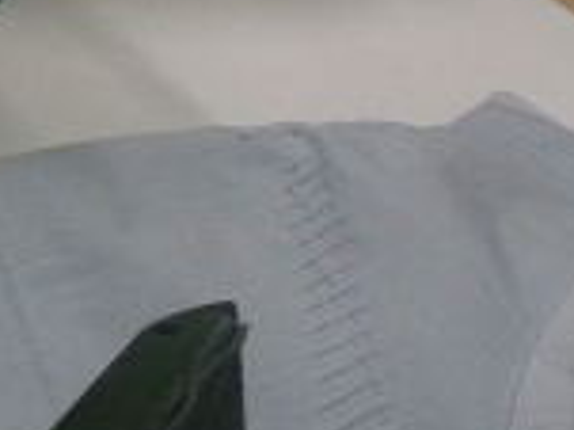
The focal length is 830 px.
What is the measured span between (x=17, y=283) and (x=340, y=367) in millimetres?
73

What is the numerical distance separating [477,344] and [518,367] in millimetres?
11

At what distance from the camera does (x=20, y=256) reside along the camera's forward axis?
19.7 centimetres

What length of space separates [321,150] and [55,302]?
0.078 m

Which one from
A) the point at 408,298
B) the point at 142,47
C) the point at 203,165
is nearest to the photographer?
the point at 408,298

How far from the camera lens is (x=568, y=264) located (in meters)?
0.217

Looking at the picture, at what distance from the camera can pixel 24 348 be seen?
0.184m

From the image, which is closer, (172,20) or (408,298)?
(408,298)

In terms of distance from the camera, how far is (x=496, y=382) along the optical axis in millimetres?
178

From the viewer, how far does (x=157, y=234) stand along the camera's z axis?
0.205 m

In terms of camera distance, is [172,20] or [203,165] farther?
[172,20]

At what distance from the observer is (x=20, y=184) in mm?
210

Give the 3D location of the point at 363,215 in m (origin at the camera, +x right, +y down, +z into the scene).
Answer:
(0.020, 0.000, 0.209)

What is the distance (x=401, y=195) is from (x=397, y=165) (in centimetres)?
1.2

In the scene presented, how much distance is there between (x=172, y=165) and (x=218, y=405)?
0.139 m

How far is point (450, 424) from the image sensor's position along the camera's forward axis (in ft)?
0.557

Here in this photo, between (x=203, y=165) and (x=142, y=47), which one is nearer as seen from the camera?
(x=203, y=165)

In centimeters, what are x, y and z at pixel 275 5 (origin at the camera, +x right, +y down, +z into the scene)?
(-0.3, -9.9, 41.6)

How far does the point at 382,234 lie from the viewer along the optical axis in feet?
0.674

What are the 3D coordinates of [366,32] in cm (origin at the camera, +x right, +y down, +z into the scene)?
(4.0, -8.8, 41.0)

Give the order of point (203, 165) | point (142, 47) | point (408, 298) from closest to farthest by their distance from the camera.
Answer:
1. point (408, 298)
2. point (203, 165)
3. point (142, 47)

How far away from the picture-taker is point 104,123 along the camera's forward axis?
30.9cm
